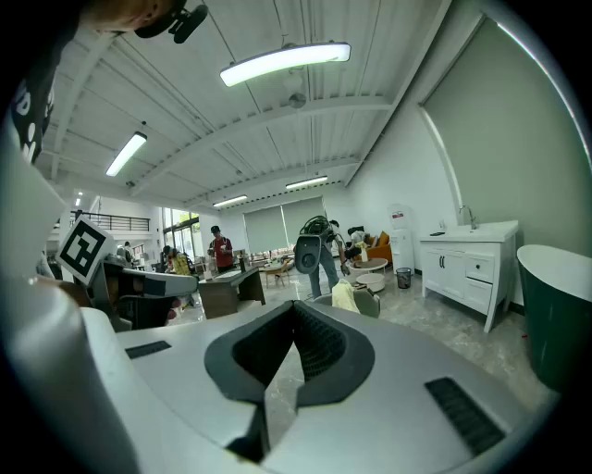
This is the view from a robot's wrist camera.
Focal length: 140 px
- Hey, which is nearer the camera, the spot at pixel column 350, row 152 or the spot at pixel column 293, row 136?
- the spot at pixel column 293, row 136
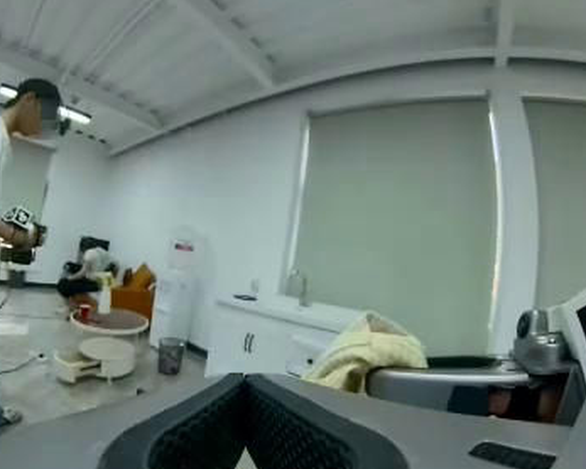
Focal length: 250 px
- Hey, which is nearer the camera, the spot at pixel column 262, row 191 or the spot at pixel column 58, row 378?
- the spot at pixel column 58, row 378
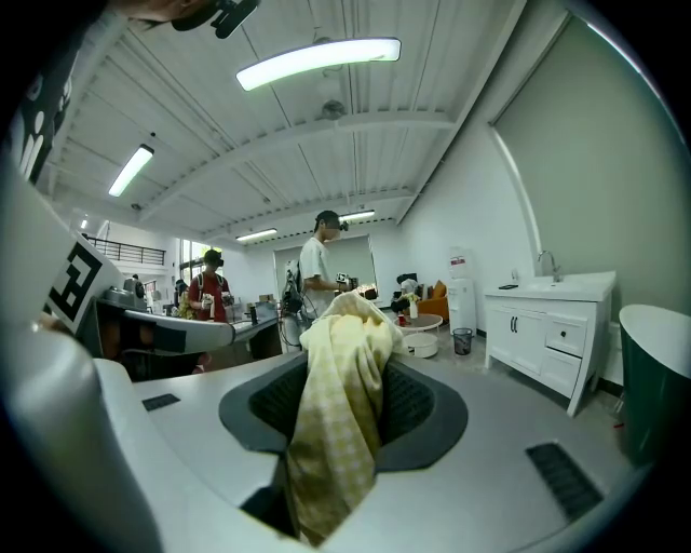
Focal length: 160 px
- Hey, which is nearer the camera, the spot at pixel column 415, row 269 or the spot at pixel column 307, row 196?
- the spot at pixel column 307, row 196
